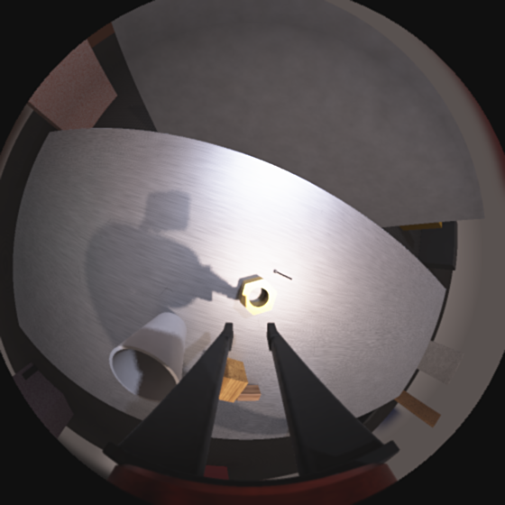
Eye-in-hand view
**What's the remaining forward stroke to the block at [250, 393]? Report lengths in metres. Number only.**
0.053

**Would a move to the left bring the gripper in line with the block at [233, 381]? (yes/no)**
Yes

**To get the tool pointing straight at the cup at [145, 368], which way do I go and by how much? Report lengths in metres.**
0.111 to the left, then 0.056 down

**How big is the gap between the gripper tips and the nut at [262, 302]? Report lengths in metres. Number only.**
0.068

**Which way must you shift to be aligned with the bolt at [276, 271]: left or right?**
right

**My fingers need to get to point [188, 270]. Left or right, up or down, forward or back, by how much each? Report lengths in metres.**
0.073 to the left, then 0.043 up, then 0.061 forward

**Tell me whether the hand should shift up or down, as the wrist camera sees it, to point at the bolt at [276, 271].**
up

